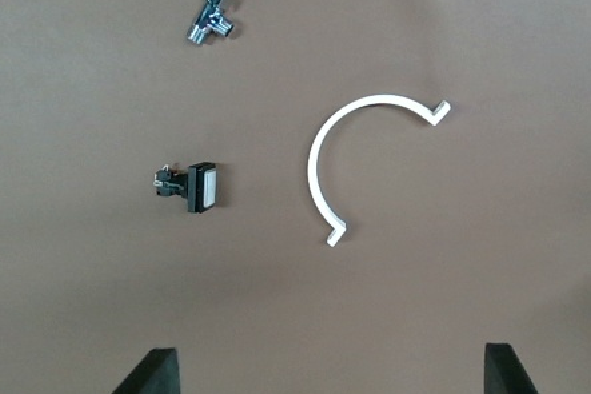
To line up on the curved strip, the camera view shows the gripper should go up.
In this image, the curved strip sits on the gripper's right.
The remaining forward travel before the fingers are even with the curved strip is forty centimetres.
